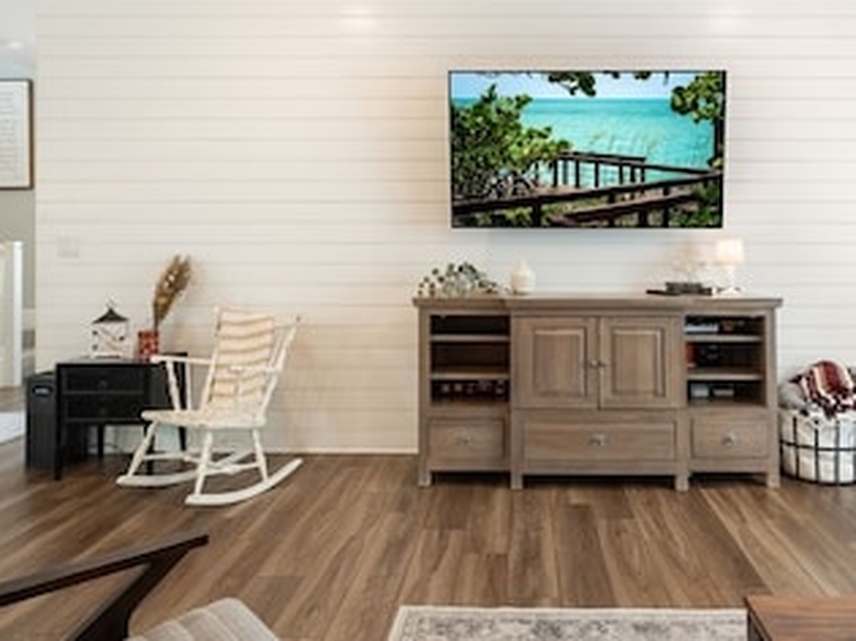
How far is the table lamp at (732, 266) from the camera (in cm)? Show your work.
Edges: (729, 238), (732, 294)
Real size ~ 30.1 cm
Size in the image = sqrt((732 - 729)**2 + (294 - 238)**2) = 56 px
Focal length ~ 710 px
Depth = focal length * real size / size in the image = 710 * 30.1 / 56 = 381.6 cm
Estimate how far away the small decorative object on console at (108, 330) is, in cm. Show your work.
Edges: (110, 302), (110, 358)
Real size ~ 31.2 cm
Size in the image = 358 - 302 = 56 px
Depth = focal length * real size / size in the image = 710 * 31.2 / 56 = 395.6 cm
